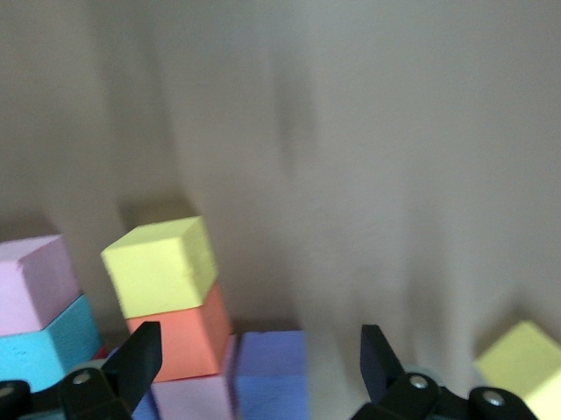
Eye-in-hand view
If a tool must reach the pink block @ (39, 286) from the side facing the yellow block @ (160, 266), is that right or left, from the camera's view?

Right.

Leave the leftmost of the two items and take the other. Which one gets taken, the pink block @ (39, 286) or the yellow block @ (160, 266)?

The yellow block.

If fog creeps into the image from the top edge, which of the yellow block @ (160, 266) or the orange block @ (195, 332) is swallowed first?

The yellow block.

